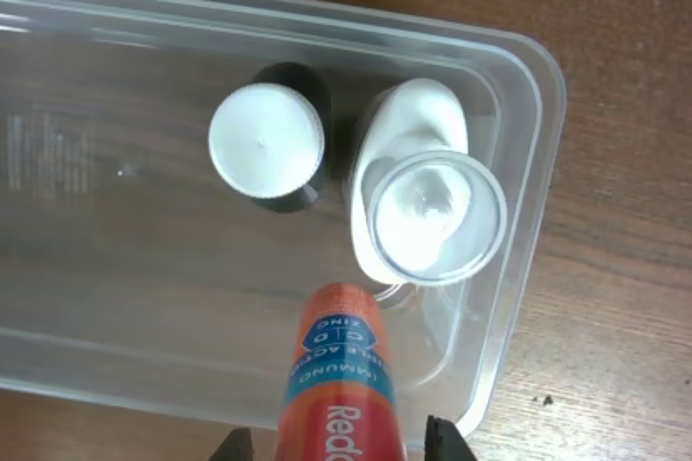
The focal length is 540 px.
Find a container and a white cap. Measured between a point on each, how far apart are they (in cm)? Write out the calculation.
Container: at (29, 253), depth ≈ 27.9 cm
White cap: at (268, 137), depth ≈ 14.2 cm
Offset across the image ≈ 13.8 cm
Depth offset = 27.9 - 14.2 = 13.7 cm
Total distance = √(offset across the image² + depth offset²) = √(13.8² + 13.7²) = 19.4 cm
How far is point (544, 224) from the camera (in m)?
0.260
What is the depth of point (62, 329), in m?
0.289
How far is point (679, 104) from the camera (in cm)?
24.2
